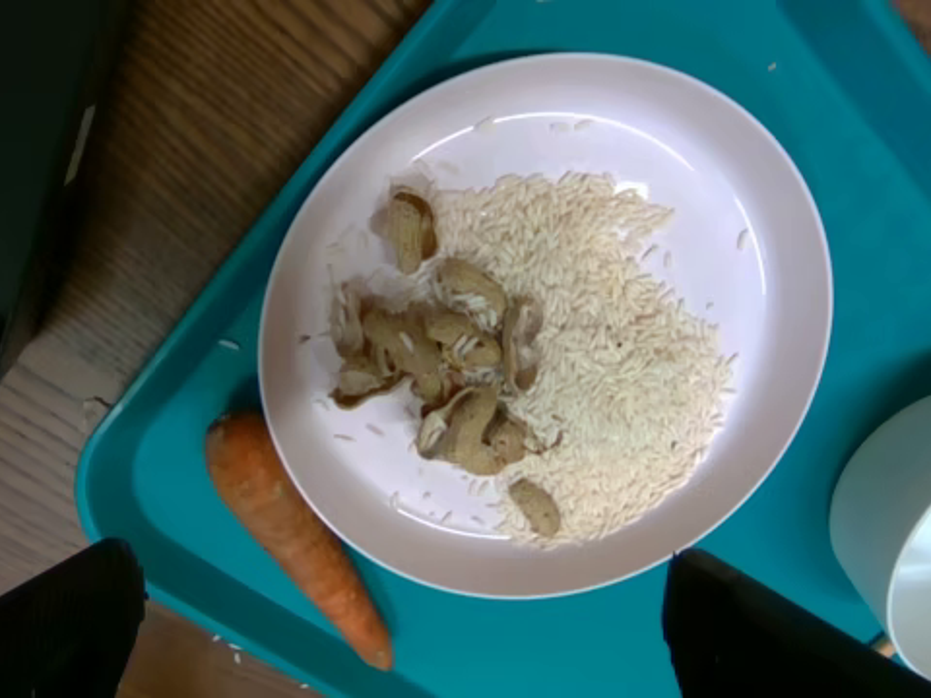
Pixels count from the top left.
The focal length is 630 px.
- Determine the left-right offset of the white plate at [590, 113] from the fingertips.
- 5.6 centimetres to the right
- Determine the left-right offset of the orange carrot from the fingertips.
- 4.6 centimetres to the left
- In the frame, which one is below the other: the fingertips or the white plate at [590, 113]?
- The fingertips
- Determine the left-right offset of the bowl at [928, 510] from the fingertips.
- 16.9 centimetres to the right
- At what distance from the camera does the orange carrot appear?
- 20.4 centimetres
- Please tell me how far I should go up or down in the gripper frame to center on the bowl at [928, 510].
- 6.3 centimetres down
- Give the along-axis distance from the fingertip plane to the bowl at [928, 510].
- 8.8 centimetres
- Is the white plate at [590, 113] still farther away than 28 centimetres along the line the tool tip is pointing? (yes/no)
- No
